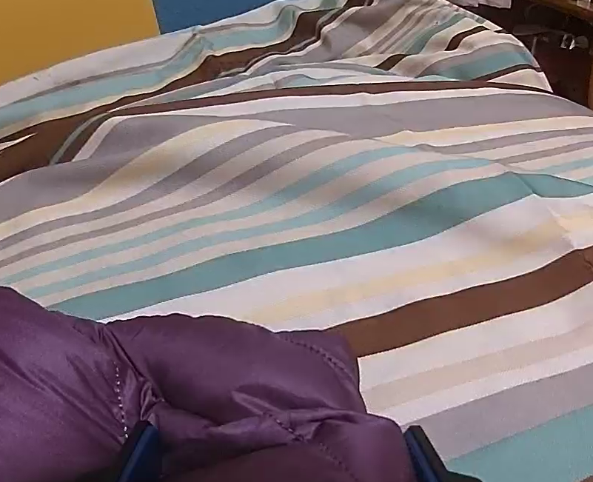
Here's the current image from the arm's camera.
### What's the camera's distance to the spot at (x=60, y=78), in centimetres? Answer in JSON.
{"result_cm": 68.2}

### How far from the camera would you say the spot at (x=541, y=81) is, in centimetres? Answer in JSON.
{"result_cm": 56.9}

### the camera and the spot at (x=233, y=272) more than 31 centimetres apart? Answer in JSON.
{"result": false}

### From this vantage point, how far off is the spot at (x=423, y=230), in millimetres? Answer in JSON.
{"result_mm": 205}

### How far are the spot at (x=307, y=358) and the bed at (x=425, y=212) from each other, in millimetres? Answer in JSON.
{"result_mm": 109}

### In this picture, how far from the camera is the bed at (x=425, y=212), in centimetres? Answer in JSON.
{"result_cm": 20.9}

